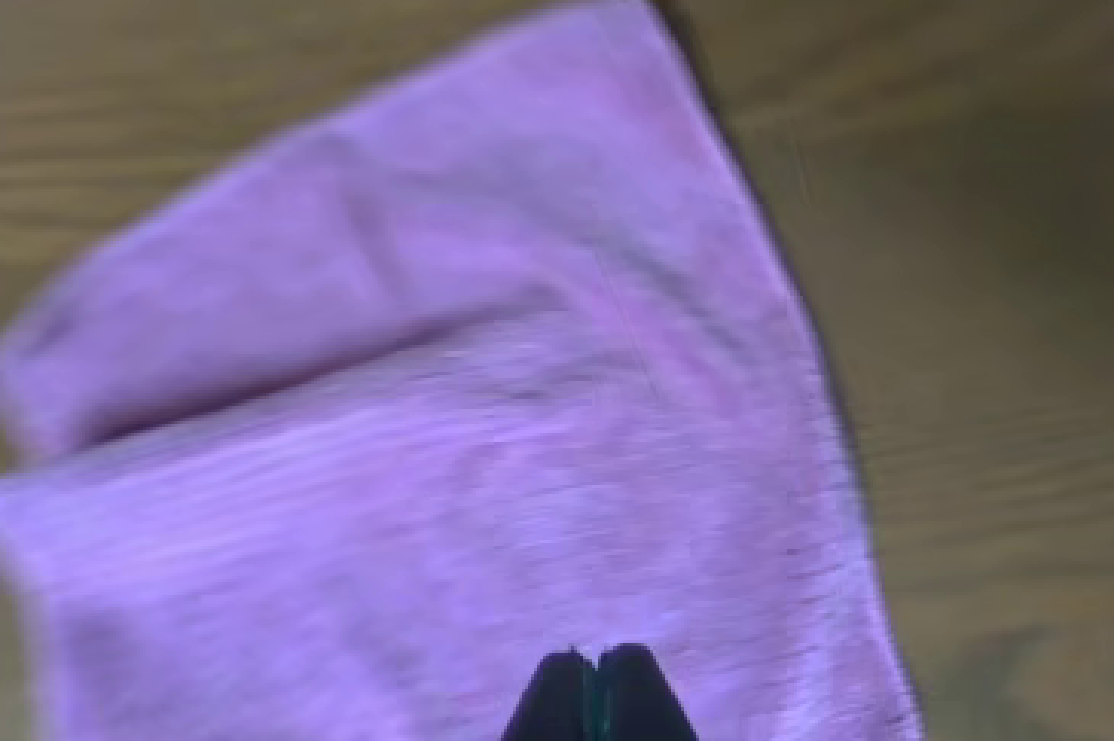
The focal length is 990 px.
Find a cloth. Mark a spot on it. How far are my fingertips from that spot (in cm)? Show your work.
Where the fingertips would meet: at (580, 721), depth ≈ 9.5 cm
Cloth: at (413, 404), depth ≈ 35.3 cm
Ahead = object depth − fingertip depth = 35.3 − 9.5 = 25.8 cm
Right of the fingertips ≈ -6.0 cm
Down from the fingertips ≈ -1.9 cm
Straight-line distance = √(ahead² + right² + down²) = √(25.8² + (-6.0)² + (-1.9)²) = 26.6 cm
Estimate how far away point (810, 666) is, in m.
0.323
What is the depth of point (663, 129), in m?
0.366
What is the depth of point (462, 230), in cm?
36.9
